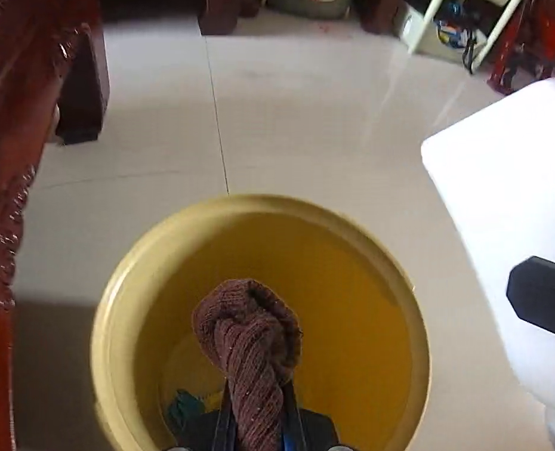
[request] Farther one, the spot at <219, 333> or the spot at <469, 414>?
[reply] Looks like the spot at <469, 414>.
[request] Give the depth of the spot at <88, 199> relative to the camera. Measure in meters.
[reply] I'd estimate 0.607 m.
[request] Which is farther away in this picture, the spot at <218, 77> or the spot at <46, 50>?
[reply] The spot at <218, 77> sits farther back.
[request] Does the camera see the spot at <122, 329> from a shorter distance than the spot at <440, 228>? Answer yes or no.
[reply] Yes.
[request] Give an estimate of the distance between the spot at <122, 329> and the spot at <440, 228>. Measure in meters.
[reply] Around 0.678 m.
